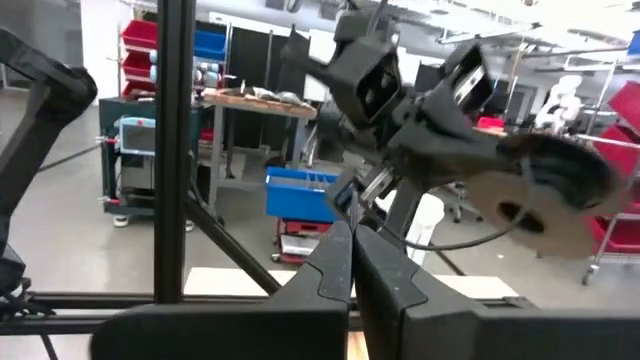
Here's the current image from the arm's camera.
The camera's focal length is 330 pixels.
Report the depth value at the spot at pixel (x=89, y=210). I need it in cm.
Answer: Its depth is about 237.0 centimetres.
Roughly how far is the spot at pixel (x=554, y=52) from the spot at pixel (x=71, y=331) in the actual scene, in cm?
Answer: About 539.8 centimetres.
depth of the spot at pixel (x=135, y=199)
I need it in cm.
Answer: It's about 227.4 centimetres away.
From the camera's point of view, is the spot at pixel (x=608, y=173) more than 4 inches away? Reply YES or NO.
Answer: YES.
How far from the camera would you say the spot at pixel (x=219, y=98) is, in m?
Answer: That's 2.149 metres.
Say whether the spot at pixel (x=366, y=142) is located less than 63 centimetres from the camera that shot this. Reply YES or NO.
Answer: YES.
